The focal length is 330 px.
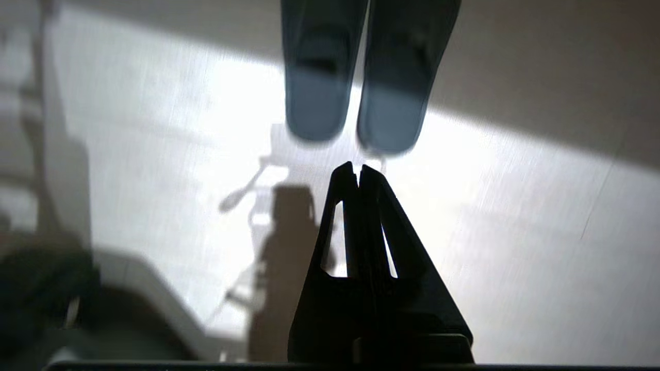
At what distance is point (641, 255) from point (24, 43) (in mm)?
907

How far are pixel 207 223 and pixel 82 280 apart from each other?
173mm

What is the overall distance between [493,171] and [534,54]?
0.16 m

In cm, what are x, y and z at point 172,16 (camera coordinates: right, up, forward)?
(-19.9, 21.2, 41.4)

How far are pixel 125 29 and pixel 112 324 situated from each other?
0.39 meters

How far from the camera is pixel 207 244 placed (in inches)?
18.54

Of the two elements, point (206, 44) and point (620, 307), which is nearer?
point (206, 44)

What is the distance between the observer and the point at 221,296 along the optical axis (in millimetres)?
486

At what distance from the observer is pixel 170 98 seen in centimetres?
43.3

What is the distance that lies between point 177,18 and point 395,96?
291 mm

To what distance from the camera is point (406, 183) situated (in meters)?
0.46

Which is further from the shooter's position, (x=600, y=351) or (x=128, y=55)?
(x=600, y=351)

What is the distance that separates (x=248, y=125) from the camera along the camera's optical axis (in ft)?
1.45

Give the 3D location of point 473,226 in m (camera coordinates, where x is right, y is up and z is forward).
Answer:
(0.207, -0.061, 0.478)

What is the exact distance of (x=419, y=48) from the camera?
40.0cm

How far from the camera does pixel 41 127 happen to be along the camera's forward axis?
0.43m

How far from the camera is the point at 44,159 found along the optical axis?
1.452 feet

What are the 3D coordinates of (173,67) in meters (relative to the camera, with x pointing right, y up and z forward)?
(-0.203, 0.152, 0.426)

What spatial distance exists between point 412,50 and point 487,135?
159mm

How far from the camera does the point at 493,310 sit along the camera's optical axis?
0.50 m

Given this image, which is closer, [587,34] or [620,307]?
[587,34]
